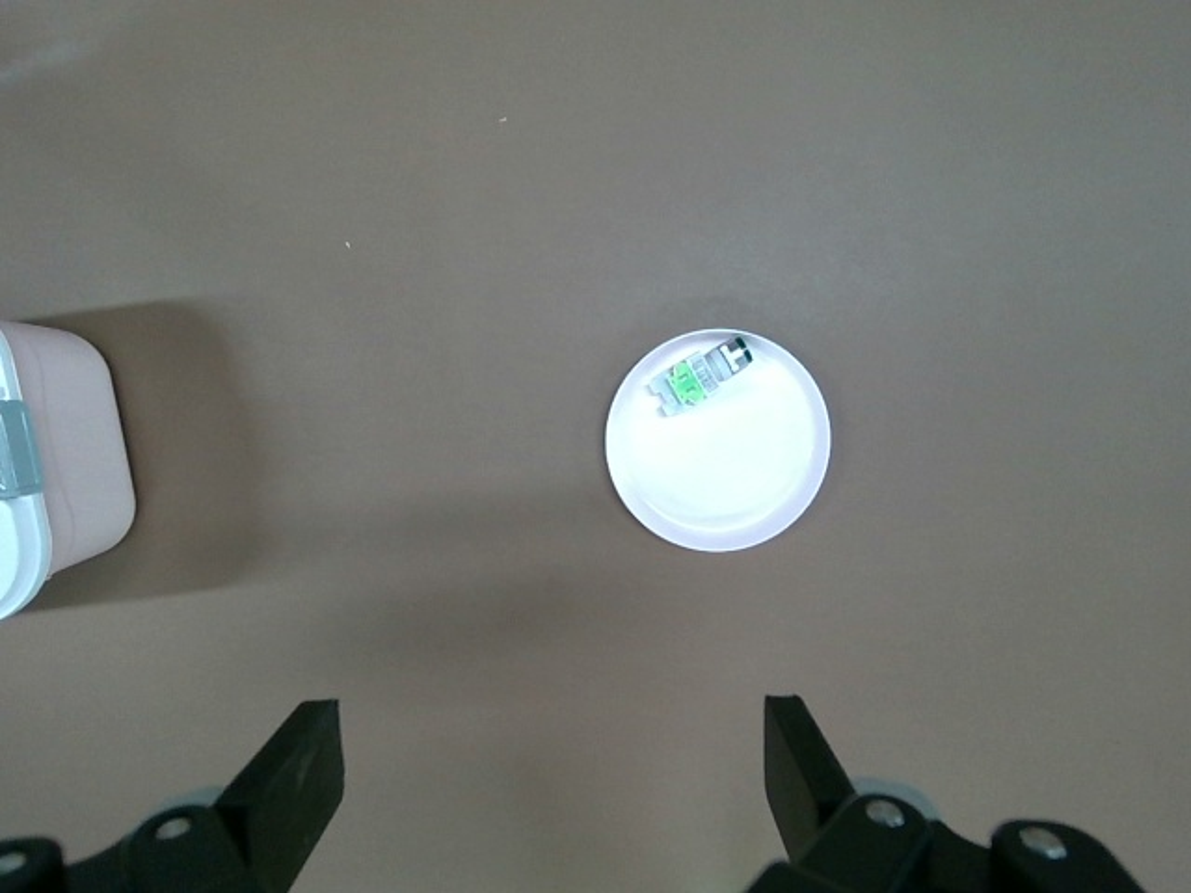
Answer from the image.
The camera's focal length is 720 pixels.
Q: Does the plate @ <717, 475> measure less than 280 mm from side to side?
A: Yes
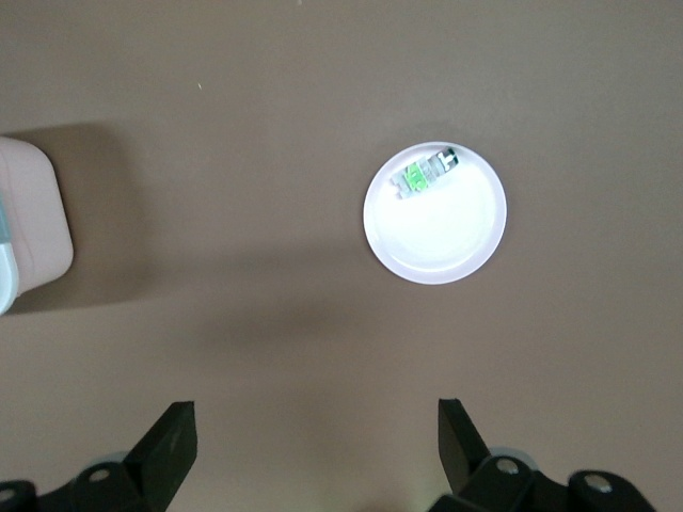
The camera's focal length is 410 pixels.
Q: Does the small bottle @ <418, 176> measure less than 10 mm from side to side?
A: No
